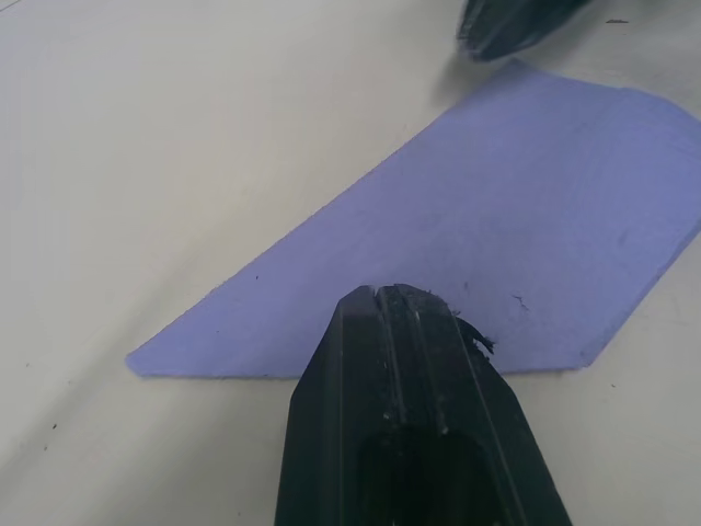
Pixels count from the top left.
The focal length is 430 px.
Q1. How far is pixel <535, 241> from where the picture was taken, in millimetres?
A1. Roughly 103 mm.

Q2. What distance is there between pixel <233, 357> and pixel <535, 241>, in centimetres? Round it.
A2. My estimate is 8 cm.

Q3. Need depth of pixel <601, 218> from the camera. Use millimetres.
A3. Roughly 104 mm.

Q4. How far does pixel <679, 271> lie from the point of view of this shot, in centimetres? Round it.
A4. Somewhere near 10 cm.

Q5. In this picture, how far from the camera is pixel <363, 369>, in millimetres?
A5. About 63 mm.

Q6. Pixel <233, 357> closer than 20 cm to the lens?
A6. Yes

